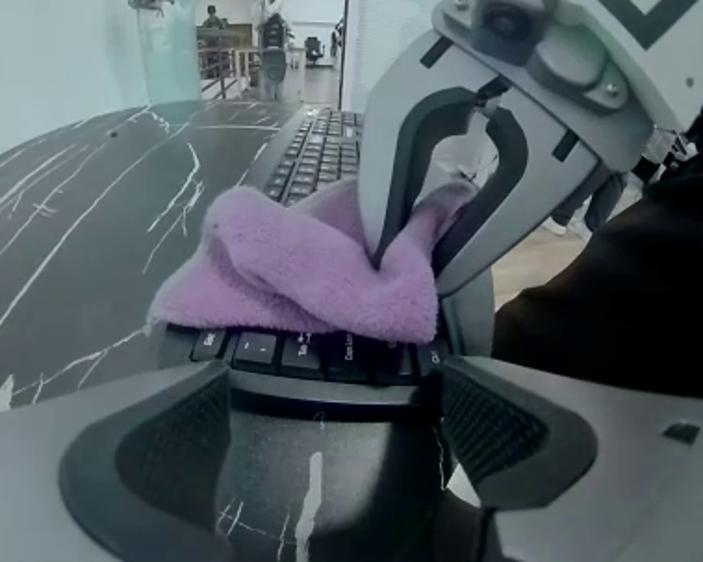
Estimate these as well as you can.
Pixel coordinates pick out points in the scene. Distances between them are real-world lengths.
| dist pixel (321, 10) to pixel (271, 314) | 4229 millimeters |
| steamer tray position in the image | not in the image |
| bunched cloth visible | yes |
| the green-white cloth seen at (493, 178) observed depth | no green-white cloth in this image |
| estimated 3D distance, pixel (462, 284) to pixel (127, 234) | 237 millimeters |
